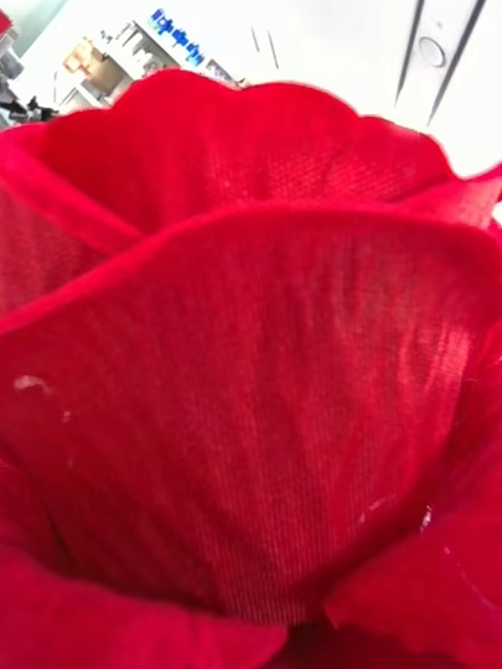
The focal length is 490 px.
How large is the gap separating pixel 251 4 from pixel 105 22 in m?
2.09

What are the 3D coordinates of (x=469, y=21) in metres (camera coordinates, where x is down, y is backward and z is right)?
(-1.936, -2.925, 1.347)

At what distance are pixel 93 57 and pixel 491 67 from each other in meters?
4.85

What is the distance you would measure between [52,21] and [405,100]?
4635mm

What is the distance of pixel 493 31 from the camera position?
9.278 feet

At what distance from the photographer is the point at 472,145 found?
4055 millimetres

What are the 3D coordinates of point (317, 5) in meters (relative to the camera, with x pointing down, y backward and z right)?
(-2.830, -4.031, 0.576)

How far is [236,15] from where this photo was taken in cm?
539.8

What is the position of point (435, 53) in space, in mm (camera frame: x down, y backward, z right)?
(-2024, -3418, 1329)

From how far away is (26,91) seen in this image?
235.11 inches

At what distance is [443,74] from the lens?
3556 millimetres

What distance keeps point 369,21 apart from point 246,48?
2.56 metres

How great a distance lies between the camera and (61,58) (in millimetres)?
5911

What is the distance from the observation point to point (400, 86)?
4130 mm

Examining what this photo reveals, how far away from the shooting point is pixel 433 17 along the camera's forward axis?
123.27 inches

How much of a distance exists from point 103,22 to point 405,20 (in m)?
4.20

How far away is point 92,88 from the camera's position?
5923mm
